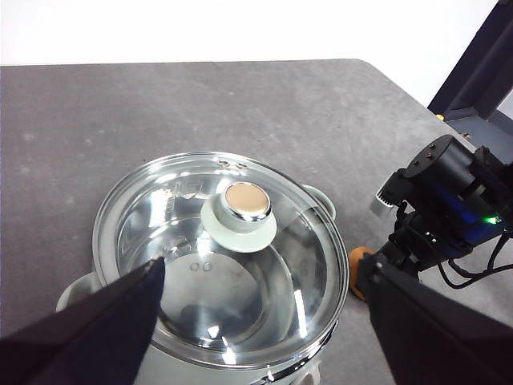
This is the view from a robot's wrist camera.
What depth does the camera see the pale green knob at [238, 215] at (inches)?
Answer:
11.8 inches.
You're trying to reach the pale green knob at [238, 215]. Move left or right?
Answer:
Left.
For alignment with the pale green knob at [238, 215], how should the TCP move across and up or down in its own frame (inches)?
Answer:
0.8 inches to the left, 2.0 inches down.
